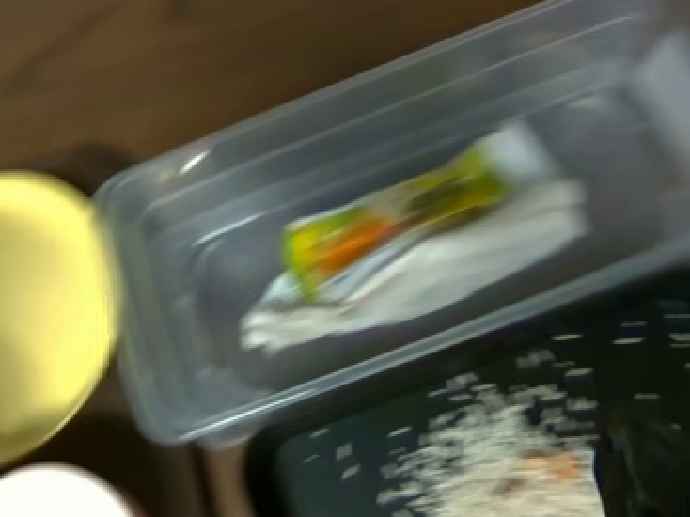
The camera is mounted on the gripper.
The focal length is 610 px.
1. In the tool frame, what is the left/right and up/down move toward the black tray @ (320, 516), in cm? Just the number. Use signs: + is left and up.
-1.7, -20.9
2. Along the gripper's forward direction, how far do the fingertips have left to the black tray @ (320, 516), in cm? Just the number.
16.7
